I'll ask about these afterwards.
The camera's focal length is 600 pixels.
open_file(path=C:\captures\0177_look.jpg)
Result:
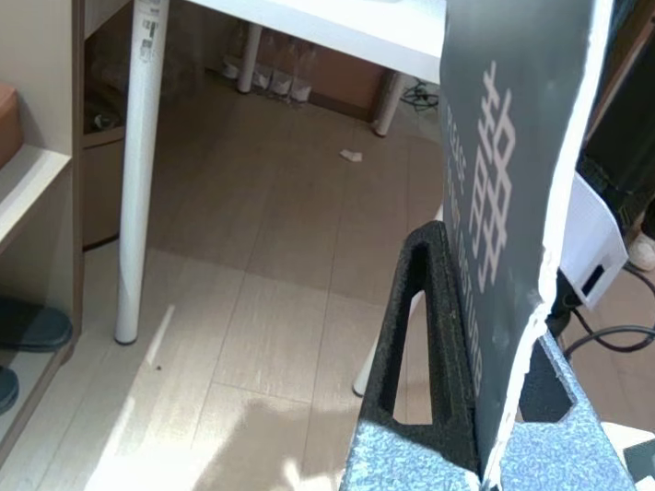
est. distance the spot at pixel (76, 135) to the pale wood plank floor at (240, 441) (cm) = 58.2
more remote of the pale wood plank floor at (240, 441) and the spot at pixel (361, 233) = spot at pixel (361, 233)
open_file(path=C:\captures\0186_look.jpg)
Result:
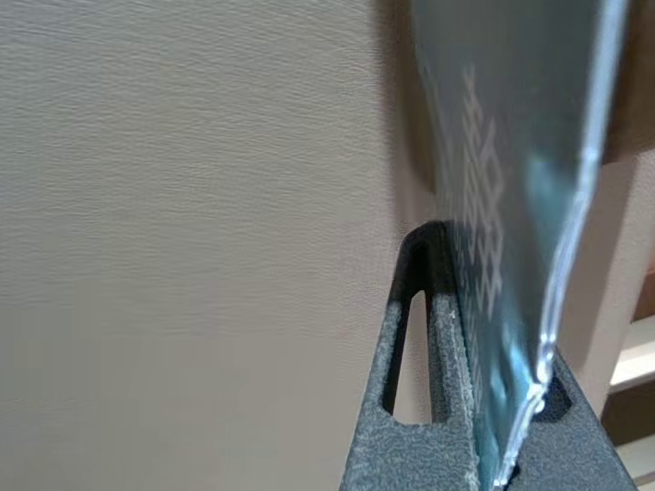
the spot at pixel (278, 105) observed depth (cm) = 15.8
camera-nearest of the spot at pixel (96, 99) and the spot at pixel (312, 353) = spot at pixel (96, 99)
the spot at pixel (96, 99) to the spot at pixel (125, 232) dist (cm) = 4.1
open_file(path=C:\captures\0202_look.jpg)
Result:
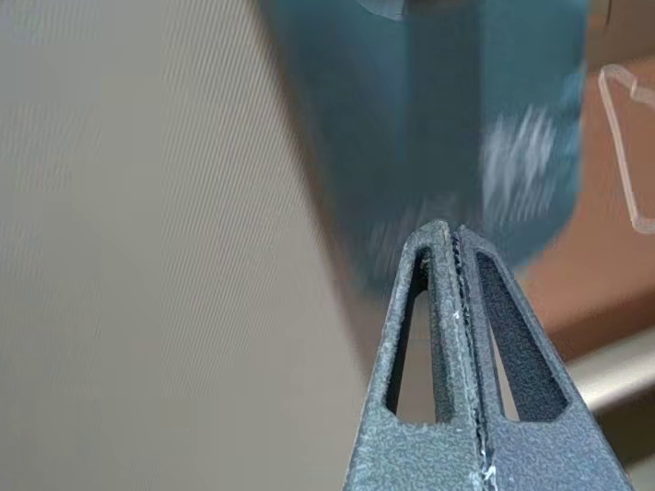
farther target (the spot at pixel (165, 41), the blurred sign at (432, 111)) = spot at pixel (165, 41)
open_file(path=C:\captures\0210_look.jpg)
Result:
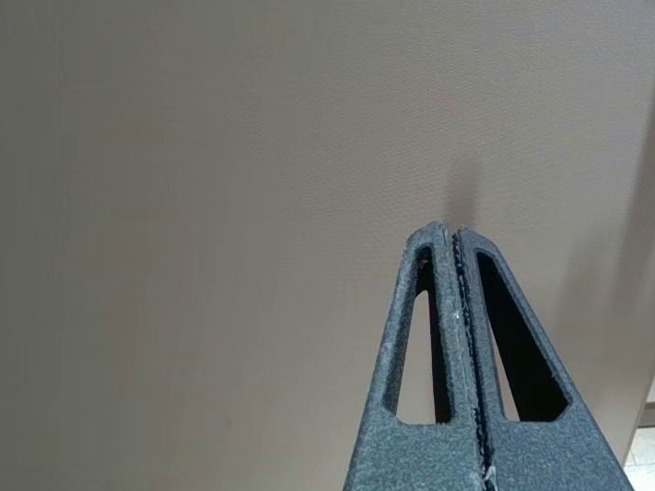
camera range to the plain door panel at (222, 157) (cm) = 48.4
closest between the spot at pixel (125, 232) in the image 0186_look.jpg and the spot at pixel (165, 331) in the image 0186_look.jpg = spot at pixel (125, 232) in the image 0186_look.jpg
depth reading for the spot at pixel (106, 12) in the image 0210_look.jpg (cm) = 42.1
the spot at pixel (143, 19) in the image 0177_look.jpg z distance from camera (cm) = 77.0
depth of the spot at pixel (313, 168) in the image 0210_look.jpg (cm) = 48.8
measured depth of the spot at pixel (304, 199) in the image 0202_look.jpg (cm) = 25.1
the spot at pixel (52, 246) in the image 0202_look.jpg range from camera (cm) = 23.3
